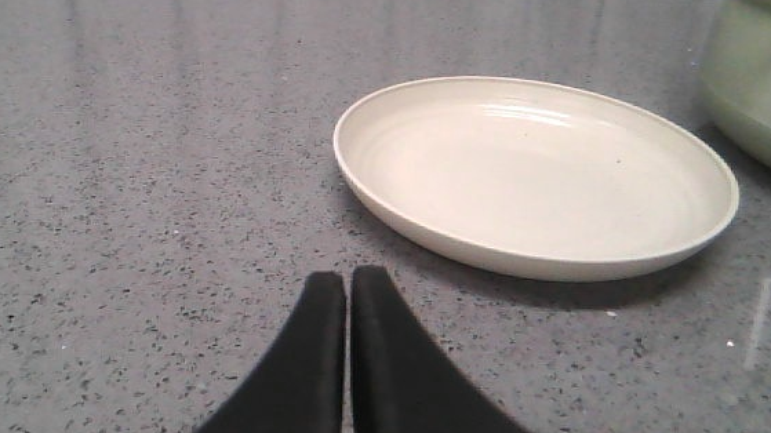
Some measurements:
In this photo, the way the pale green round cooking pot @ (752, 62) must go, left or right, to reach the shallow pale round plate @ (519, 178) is left.
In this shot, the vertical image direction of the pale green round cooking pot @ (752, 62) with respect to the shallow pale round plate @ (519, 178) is up.
